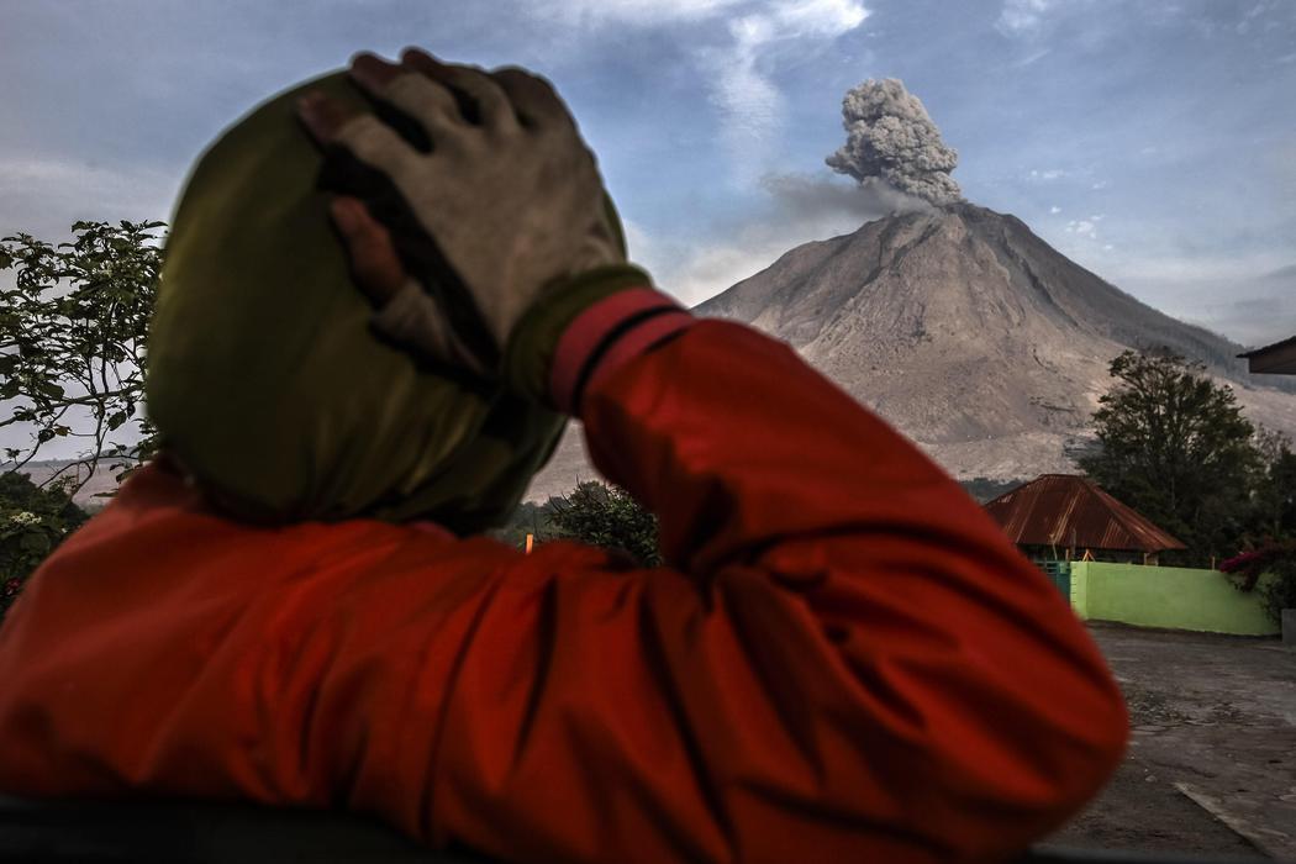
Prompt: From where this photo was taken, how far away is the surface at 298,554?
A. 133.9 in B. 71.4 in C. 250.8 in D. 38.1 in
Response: D

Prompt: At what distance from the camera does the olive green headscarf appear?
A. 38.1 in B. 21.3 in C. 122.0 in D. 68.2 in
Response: A

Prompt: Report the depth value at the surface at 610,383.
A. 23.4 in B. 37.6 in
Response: B

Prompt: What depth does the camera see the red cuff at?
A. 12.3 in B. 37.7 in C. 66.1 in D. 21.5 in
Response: B

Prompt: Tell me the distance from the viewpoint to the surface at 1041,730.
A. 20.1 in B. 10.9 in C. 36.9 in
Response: C

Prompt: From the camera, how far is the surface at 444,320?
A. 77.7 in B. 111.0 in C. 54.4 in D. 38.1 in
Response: D

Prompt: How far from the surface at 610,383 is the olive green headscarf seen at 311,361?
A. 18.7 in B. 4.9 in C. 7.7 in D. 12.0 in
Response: C

